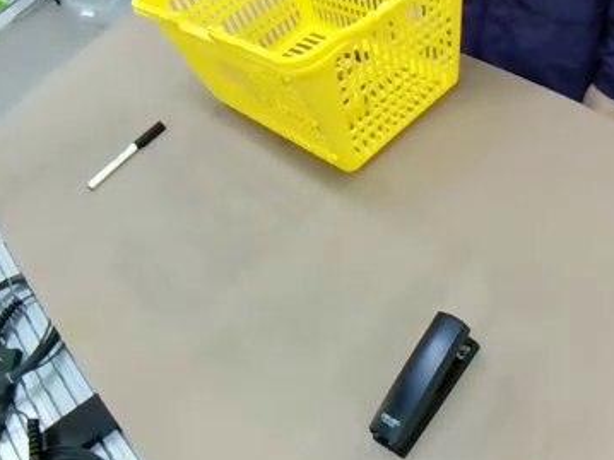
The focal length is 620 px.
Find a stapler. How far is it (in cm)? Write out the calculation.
Position in the image: (425, 380)
Edges: (381, 445), (464, 321)
Size in the image = √((464 - 381)² + (445 - 321)²) = 149 px
Actual size ≈ 11.9 cm
Distance from the camera = focal length · actual size / size in the image = 620 · 11.9 / 149 = 49.5 cm
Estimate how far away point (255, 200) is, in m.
0.702
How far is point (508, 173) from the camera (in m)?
0.618
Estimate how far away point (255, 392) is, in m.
0.571
